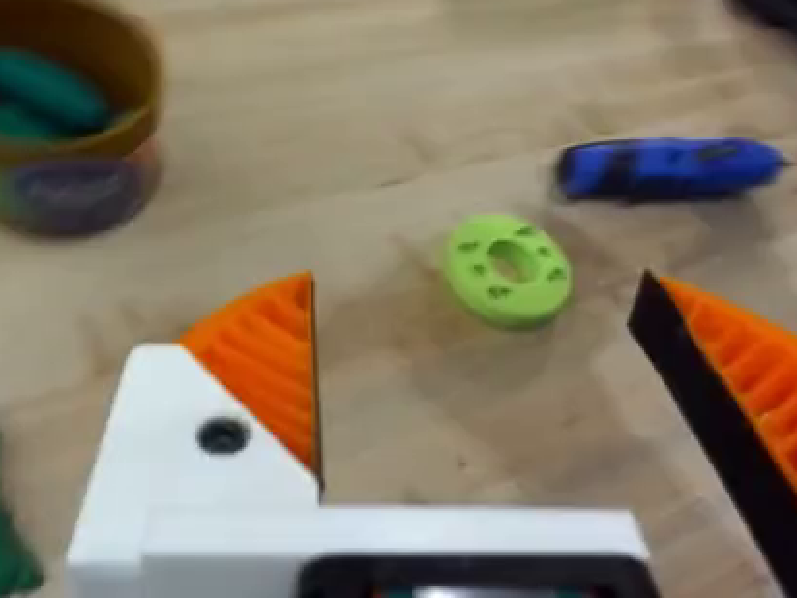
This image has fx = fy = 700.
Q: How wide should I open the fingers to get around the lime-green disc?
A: Around 9.2 centimeters.
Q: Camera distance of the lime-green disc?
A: Around 51.5 centimeters.
